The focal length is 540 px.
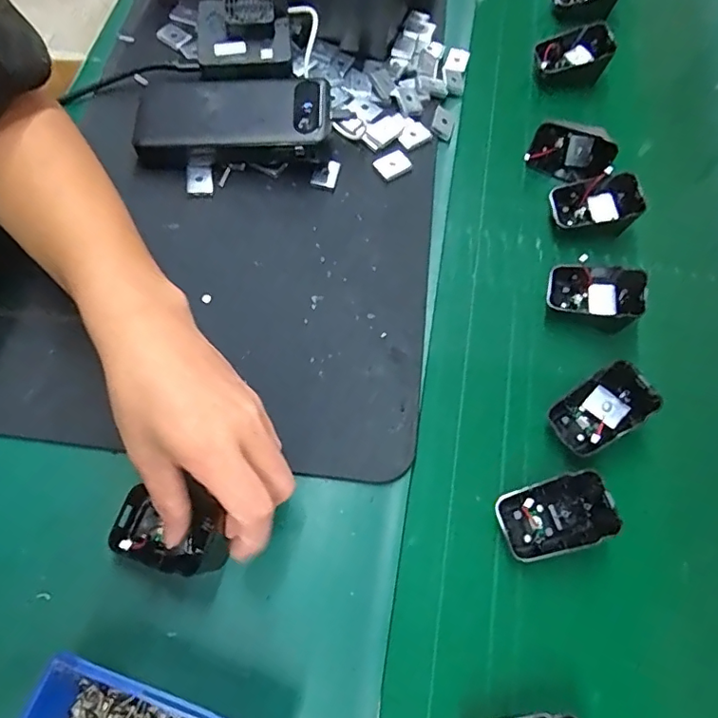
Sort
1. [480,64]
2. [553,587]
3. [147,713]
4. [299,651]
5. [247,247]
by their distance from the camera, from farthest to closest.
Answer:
[480,64] → [247,247] → [553,587] → [299,651] → [147,713]

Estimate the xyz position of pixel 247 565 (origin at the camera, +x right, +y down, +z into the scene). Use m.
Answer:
(-0.070, 0.129, 0.330)

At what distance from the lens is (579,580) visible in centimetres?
35.4

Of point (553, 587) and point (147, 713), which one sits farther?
point (553, 587)

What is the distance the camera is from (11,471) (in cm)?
34.2

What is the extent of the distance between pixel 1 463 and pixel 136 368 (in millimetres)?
148

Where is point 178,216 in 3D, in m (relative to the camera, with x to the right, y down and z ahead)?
(-0.145, -0.114, 0.435)

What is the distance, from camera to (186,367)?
0.942 ft

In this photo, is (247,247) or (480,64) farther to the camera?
(480,64)

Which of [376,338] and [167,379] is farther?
[376,338]

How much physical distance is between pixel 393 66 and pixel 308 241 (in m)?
0.211

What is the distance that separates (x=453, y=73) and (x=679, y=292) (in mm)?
287

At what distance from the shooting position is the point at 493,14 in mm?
622

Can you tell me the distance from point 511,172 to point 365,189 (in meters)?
0.150

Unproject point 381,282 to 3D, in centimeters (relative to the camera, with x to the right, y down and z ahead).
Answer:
(1.7, -5.9, 41.9)

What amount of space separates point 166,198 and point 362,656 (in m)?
0.366

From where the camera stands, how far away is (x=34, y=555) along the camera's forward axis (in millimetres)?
324

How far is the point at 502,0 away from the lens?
628 mm

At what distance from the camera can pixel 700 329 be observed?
1.448 feet

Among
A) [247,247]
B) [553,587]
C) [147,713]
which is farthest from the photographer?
[247,247]

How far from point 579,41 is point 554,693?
55.8 centimetres

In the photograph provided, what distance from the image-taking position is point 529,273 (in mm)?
447

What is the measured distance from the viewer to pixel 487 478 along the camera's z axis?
0.370 m
